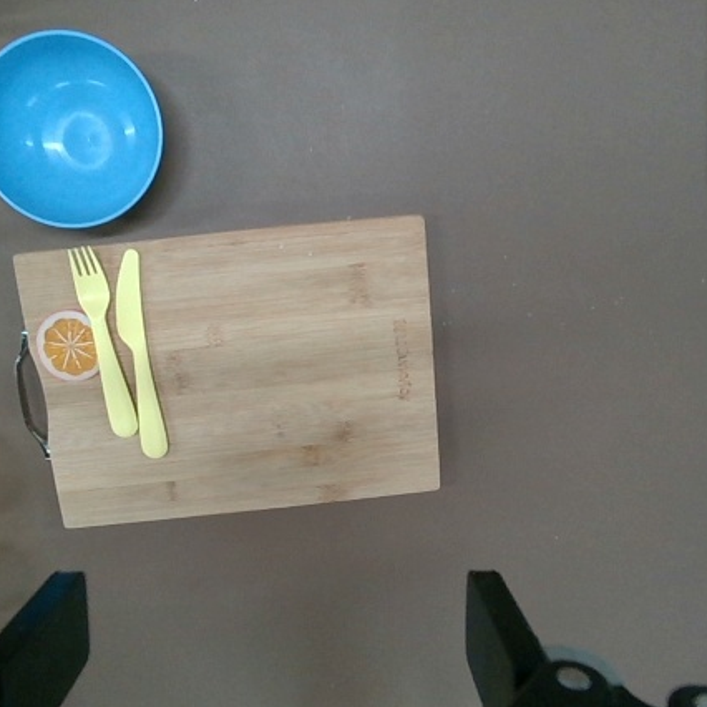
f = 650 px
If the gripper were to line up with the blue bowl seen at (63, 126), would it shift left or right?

left

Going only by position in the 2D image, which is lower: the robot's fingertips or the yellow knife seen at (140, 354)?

The robot's fingertips

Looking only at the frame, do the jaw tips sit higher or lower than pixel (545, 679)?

Higher

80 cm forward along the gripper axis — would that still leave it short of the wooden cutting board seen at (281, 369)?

Nope

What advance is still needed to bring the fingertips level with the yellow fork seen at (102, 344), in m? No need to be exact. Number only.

0.36

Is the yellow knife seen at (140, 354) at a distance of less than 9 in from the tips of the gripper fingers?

Nope

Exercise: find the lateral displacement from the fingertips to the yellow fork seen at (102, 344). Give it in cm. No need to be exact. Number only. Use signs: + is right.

-16

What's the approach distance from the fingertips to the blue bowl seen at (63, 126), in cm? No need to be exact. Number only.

34

